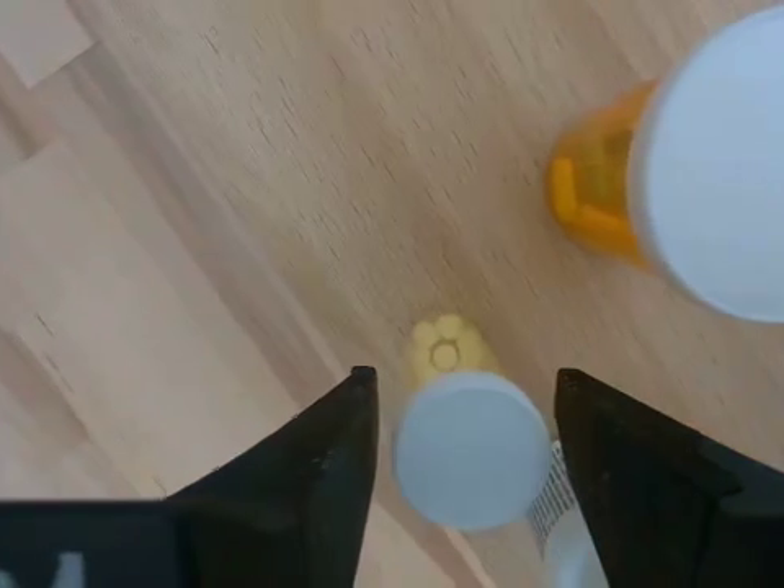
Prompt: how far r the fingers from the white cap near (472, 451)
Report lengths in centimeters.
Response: 2.2 centimeters

